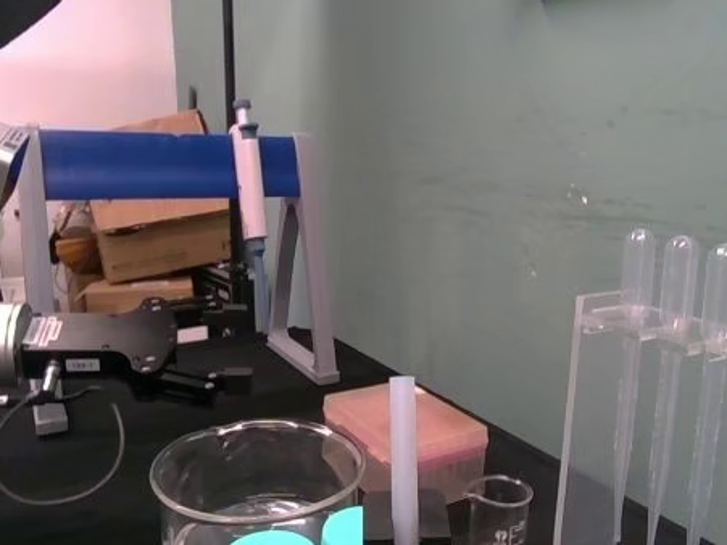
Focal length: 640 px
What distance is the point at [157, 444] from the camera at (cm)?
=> Close to 55 cm.
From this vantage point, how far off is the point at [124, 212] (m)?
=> Estimated at 1.79 m.
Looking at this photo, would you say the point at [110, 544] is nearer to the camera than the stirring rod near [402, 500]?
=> no
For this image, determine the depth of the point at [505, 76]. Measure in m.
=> 0.93 m from the camera.
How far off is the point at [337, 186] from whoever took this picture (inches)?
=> 56 in.
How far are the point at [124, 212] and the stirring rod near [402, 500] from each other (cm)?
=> It's about 179 cm.
